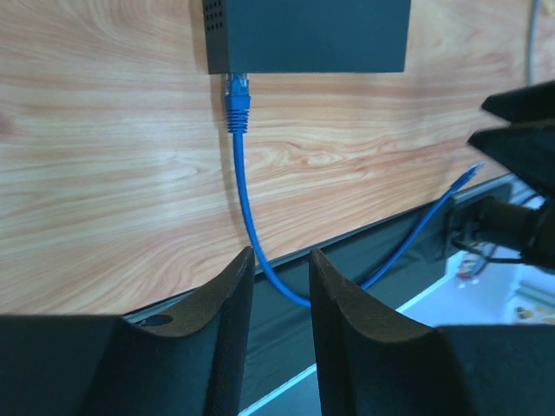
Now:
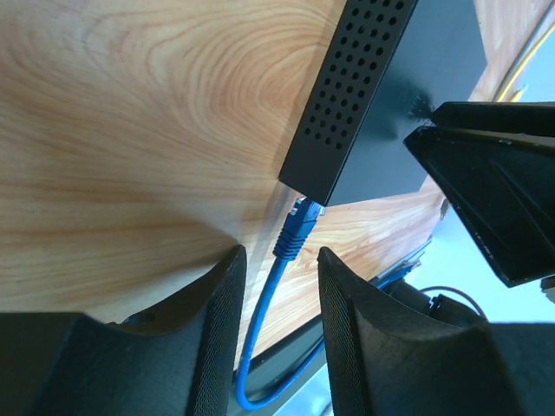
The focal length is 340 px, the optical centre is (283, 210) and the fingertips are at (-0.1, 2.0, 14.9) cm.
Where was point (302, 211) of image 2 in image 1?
[230, 88]
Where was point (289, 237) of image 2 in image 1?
[229, 113]
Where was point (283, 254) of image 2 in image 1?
[231, 128]
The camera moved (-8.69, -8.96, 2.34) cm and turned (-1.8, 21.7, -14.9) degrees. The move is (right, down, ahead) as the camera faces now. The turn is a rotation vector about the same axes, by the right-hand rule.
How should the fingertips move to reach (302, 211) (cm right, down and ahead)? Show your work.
Same point in image 1: (230, 88)
Lens distortion: small
Without the rotation = (230, 88) rotated by (1.8, -21.7, 14.9) degrees = (125, 30)
Shift in y = 30 - 211 = -181 px
Pixels from centre = 30 - 210 = -180 px
Depth = (focal length * move down - pixels from centre * move ahead) / shift = (340 * (-8.96) - (-180) * 2.34) / (-181) = (-3046.4 - (-421.2)) / (-181) = -2625.2 / (-181) = 14.5 cm
Right of the camera = (x - centre x) * depth / focal length = (302 - 283) * 14.5 / 340 = 0.8 cm
Down from the camera = (y - centre y) * depth / focal length = (211 - 210) * 14.5 / 340 = 0.0 cm
Offset = (right, down, depth) - fingertips = (0.8, 0.0, 14.5) - (-0.1, 2.0, 14.9) = (0.9, -2.0, -0.4) cm
Between the fingers? maybe
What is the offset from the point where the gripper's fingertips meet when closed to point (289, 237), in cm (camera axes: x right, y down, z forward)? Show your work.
Same point in image 1: (229, 113)
Lens distortion: small
Without the rotation = (229, 113) rotated by (1.8, -21.7, 14.9) degrees = (116, 57)
Shift in y = 57 - 237 = -180 px
Pixels from centre = 57 - 210 = -153 px
Depth = (focal length * move down - pixels from centre * move ahead) / shift = (340 * (-8.96) - (-153) * 2.34) / (-180) = (-3046.4 - (-358.02)) / (-180) = -2688.38 / (-180) = 14.9 cm
Right of the camera = (x - centre x) * depth / focal length = (289 - 283) * 14.9 / 340 = 0.3 cm
Down from the camera = (y - centre y) * depth / focal length = (237 - 210) * 14.9 / 340 = 1.2 cm
Offset = (right, down, depth) - fingertips = (0.3, 1.2, 14.9) - (-0.1, 2.0, 14.9) = (0.4, -0.8, 0.0) cm
Between the fingers? maybe
